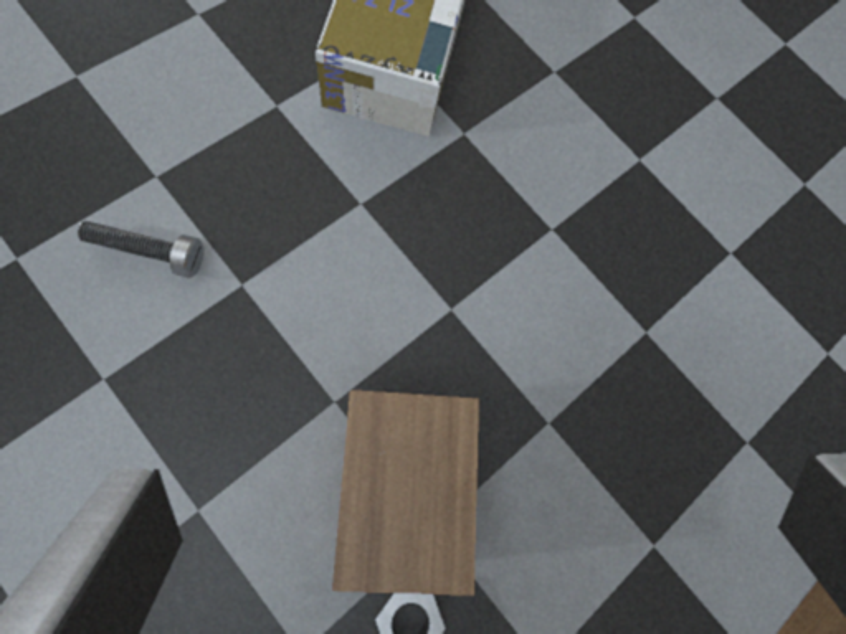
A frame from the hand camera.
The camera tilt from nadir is 17°.
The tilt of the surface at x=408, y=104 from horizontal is 90°.
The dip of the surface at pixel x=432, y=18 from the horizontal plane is 0°.
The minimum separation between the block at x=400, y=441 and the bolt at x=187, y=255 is 3.0 in.
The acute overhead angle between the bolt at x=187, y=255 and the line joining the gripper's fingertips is 14°.
